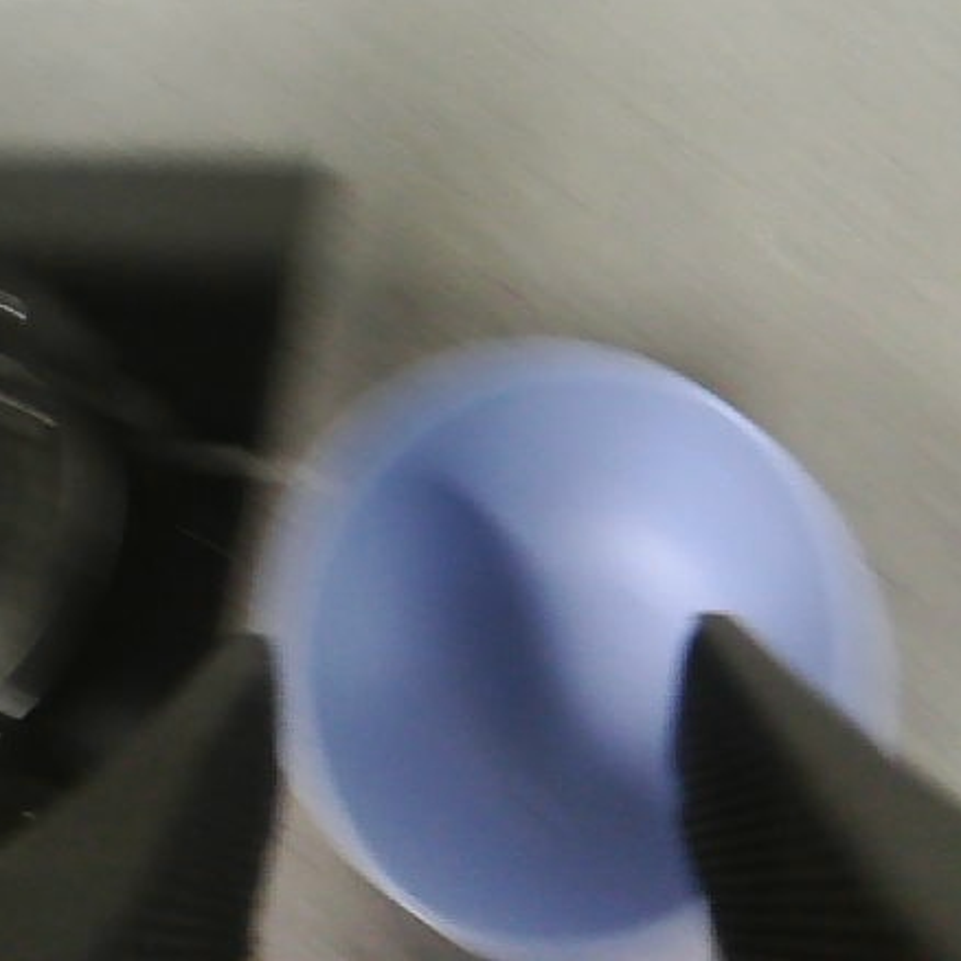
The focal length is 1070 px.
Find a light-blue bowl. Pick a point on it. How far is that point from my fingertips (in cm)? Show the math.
Where the fingertips would meet: at (488, 703), depth ≈ 11.7 cm
Light-blue bowl: at (501, 554), depth ≈ 32.6 cm
Forward = object depth − fingertip depth = 32.6 − 11.7 = 20.9 cm
Right of the fingertips ≈ 0.5 cm
Down from the fingertips ≈ 1.2 cm
Total distance = √(forward² + right² + down²) = √(20.9² + 0.5² + 1.2²) = 20.9 cm
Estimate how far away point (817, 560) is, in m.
0.28
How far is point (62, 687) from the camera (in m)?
0.37
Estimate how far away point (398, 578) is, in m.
0.31
